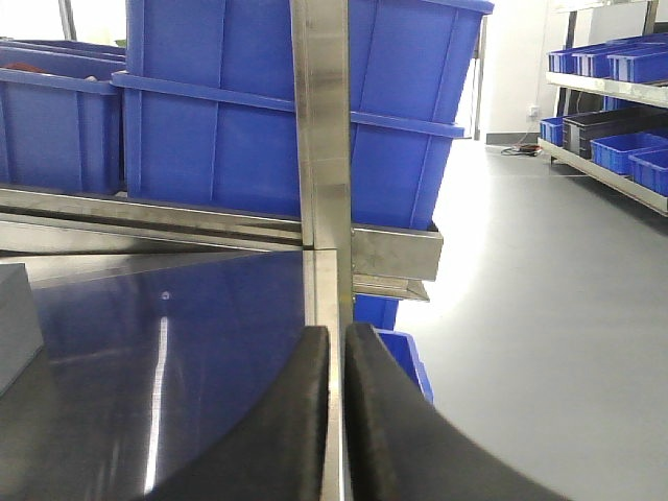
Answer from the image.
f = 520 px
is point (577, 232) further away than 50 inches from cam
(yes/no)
yes
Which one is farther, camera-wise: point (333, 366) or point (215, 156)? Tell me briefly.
It's point (215, 156).
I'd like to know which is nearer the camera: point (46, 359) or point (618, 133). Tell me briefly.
Point (46, 359) is the nearer one.
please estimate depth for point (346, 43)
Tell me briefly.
About 22.7 inches from the camera.
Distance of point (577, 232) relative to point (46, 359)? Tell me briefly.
The distance is about 115.7 inches.
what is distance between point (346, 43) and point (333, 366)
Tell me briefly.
I'd say 14.0 inches.
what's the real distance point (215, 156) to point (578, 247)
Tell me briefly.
I get 95.8 inches.
